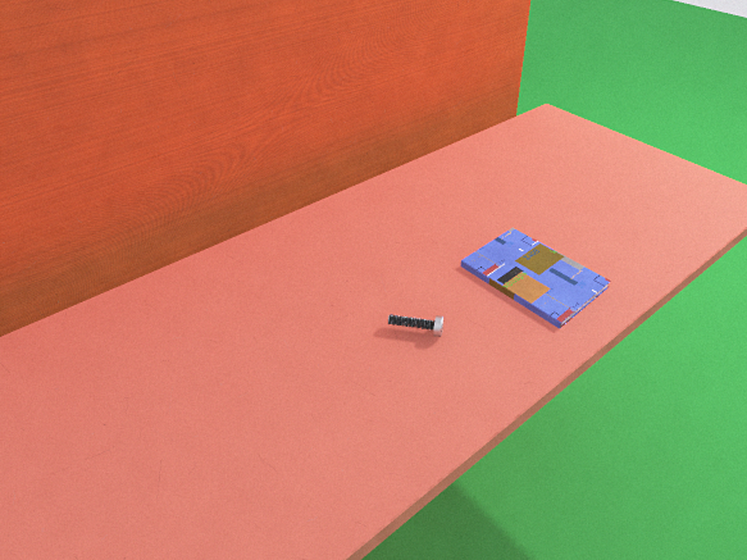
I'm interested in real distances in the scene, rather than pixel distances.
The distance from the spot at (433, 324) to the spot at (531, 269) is 0.206 m.
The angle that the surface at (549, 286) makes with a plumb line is 90°.
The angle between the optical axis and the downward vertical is 49°.
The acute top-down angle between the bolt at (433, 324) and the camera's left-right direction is 13°.
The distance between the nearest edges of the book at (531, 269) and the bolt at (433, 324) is 0.121 m.
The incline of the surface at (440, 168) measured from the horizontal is 0°.
